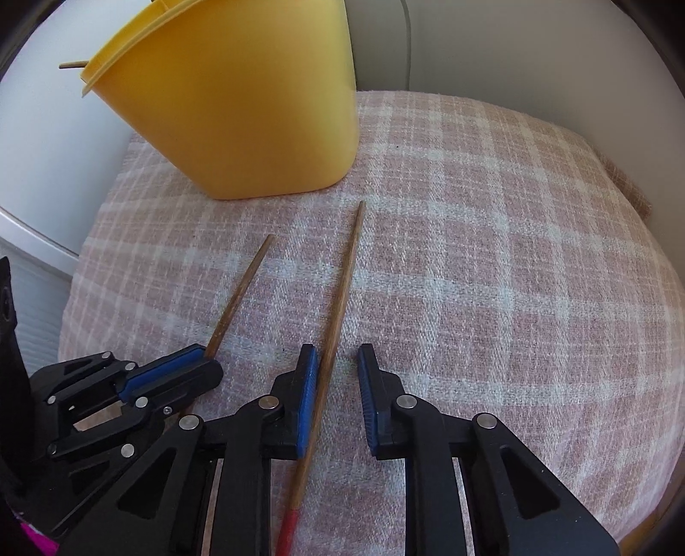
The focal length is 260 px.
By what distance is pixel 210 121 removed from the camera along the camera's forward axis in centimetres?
9.5

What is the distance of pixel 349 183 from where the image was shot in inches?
6.14

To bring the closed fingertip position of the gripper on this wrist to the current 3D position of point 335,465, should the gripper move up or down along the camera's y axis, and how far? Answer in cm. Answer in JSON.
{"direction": "down", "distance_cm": 5.1}

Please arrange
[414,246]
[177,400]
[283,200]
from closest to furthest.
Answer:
1. [177,400]
2. [414,246]
3. [283,200]

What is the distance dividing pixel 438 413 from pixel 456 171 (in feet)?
0.46

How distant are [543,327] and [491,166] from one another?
0.11 metres

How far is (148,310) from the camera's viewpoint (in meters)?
0.16

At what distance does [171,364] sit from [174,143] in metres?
0.12

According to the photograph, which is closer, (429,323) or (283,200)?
(429,323)

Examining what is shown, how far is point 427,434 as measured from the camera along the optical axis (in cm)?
6.3

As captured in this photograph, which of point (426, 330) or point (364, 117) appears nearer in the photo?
point (426, 330)

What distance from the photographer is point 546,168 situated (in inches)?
5.24

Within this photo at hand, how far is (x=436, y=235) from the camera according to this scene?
5.26 inches

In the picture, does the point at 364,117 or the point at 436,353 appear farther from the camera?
the point at 364,117

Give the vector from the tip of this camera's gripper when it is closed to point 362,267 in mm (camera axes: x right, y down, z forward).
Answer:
(12, -45, 8)

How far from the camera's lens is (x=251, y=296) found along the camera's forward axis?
0.14 m

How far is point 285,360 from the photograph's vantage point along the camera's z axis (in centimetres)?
12.7

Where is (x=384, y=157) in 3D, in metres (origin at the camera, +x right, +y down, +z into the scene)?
(0.031, -0.083, 0.158)

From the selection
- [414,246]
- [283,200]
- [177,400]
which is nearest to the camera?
[177,400]

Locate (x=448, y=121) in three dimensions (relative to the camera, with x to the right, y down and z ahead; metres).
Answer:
(0.085, -0.125, 0.162)

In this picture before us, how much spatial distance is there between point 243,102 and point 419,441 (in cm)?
13.8

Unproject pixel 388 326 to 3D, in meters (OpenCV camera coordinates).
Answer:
(0.024, 0.020, 0.124)

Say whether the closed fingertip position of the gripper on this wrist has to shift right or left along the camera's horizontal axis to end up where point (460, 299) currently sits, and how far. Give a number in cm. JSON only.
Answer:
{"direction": "right", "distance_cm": 6.0}

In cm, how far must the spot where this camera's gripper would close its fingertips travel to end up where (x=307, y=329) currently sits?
2.2

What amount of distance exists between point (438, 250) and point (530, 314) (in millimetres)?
61

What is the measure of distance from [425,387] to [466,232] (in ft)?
0.28

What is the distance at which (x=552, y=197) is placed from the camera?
0.414 ft
